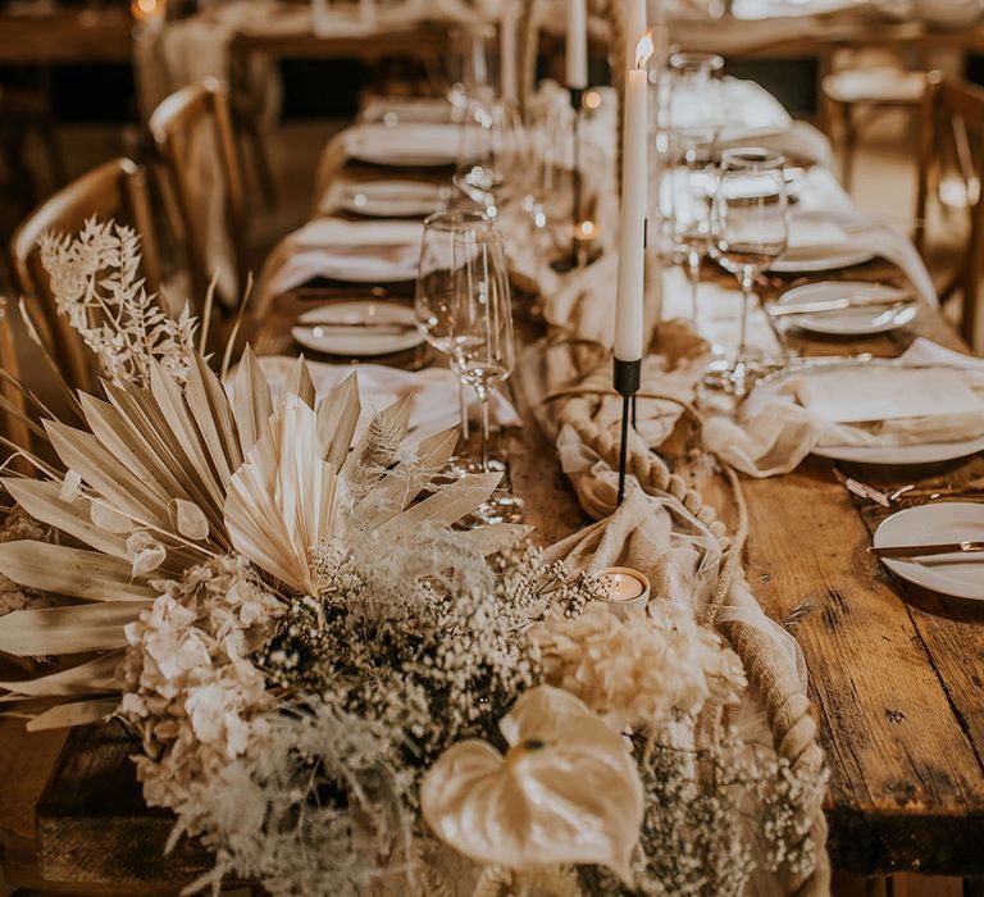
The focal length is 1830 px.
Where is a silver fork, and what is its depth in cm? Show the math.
Location: (906, 491)
Opposite edges: (837, 481), (983, 495)
Apparent size = √((983 − 837)² + (495 − 481)²) = 147 px
True size ≈ 11.4 cm
Distance from the camera = focal length × true size / apparent size = 1830 × 11.4 / 147 = 141.9 cm
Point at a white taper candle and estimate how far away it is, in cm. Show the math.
Location: (633, 210)
Opposite edges: (625, 359), (646, 36)
Apparent size = √((646 − 625)² + (359 − 36)²) = 324 px
True size ≈ 22.0 cm
Distance from the camera = focal length × true size / apparent size = 1830 × 22.0 / 324 = 124.3 cm
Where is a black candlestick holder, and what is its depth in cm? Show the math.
Location: (628, 410)
Opposite edges: (620, 502), (629, 362)
Apparent size = √((629 − 620)² + (502 − 362)²) = 140 px
True size ≈ 10.0 cm
Distance from the camera = focal length × true size / apparent size = 1830 × 10.0 / 140 = 130.7 cm
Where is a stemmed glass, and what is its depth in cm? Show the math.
Location: (483, 340)
Opposite edges: (475, 230), (496, 522)
Apparent size = √((496 − 475)² + (522 − 230)²) = 293 px
True size ≈ 22.1 cm
Distance from the camera = focal length × true size / apparent size = 1830 × 22.1 / 293 = 138.0 cm
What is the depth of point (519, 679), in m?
1.098
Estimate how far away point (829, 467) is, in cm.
148.2
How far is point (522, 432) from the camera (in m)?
1.557
